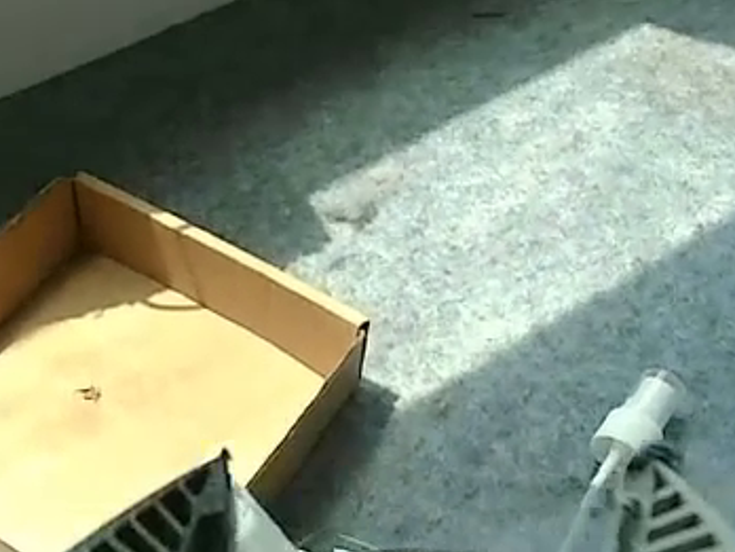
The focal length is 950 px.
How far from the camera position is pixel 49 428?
1.246 ft

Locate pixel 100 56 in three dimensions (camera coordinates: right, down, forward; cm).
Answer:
(-15.0, -12.4, 53.5)

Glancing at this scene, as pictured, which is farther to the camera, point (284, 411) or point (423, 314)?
point (423, 314)

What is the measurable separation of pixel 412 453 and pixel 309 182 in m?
0.160

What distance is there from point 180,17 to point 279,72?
73 millimetres

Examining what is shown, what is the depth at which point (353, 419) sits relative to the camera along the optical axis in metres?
0.394

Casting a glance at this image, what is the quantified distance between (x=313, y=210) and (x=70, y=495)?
18.4cm

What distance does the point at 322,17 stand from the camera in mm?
571

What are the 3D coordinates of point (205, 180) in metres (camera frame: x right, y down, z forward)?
(-0.081, -0.048, 0.479)

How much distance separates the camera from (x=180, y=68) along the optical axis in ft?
1.750

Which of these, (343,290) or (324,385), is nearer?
(324,385)

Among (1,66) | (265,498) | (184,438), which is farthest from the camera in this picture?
(1,66)

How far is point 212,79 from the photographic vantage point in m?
0.530

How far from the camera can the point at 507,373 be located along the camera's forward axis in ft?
1.363

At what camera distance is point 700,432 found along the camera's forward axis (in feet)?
1.322

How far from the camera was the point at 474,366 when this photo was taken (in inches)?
16.37

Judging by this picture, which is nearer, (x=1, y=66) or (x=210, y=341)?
(x=210, y=341)

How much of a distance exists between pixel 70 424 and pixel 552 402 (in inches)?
7.91

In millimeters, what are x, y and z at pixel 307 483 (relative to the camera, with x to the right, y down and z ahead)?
(-24, 82, 374)

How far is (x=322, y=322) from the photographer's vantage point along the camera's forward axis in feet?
1.260

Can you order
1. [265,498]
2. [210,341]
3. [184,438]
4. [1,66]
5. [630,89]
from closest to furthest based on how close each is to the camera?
1. [265,498]
2. [184,438]
3. [210,341]
4. [1,66]
5. [630,89]

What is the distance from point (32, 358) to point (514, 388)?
208 mm

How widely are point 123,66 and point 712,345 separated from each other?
336 millimetres
